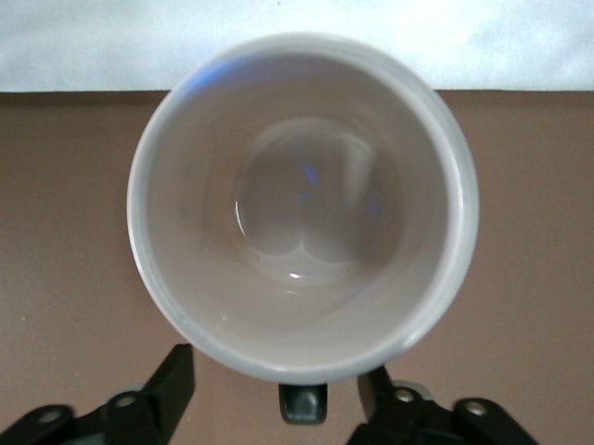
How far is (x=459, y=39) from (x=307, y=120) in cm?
8.0

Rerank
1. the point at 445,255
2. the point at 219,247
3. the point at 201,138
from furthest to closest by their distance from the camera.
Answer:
the point at 219,247, the point at 201,138, the point at 445,255

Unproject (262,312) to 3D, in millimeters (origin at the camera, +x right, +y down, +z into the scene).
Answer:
(-14, 33, 133)

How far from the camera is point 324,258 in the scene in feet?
0.590

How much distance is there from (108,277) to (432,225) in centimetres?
16.3

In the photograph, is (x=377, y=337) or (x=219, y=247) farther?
(x=219, y=247)

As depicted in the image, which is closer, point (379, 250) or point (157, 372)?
point (157, 372)

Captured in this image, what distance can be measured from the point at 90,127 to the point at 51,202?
4.5 cm

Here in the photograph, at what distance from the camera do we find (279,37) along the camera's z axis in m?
0.099

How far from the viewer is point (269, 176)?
17.8 centimetres

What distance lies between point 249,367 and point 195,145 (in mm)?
75

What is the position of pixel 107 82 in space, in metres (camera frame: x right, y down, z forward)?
(-0.096, -0.071, 0.178)

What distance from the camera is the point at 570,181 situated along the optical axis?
170 mm

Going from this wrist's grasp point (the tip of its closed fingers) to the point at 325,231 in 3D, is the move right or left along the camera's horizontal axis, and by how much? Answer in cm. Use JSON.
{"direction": "right", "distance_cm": 2.4}

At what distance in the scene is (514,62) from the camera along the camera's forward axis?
6.55 inches

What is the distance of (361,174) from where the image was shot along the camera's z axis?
0.576 feet

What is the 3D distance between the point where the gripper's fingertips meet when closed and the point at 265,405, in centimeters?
4.5

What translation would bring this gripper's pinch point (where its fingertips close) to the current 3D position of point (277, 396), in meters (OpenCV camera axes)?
(-0.001, 0.031, 0.025)

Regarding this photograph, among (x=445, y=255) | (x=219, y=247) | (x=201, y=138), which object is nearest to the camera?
(x=445, y=255)

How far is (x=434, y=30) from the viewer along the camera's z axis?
0.167m

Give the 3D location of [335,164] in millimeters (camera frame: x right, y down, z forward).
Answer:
(18, -29, 176)

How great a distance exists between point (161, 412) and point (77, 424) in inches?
0.92

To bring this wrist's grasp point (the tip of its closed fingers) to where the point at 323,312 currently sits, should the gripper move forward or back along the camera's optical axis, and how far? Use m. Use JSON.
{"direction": "back", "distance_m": 0.021}

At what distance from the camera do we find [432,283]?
10.0cm

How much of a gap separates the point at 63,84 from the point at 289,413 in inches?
7.36

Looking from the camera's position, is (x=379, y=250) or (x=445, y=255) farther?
(x=379, y=250)

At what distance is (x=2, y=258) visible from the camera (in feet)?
0.625
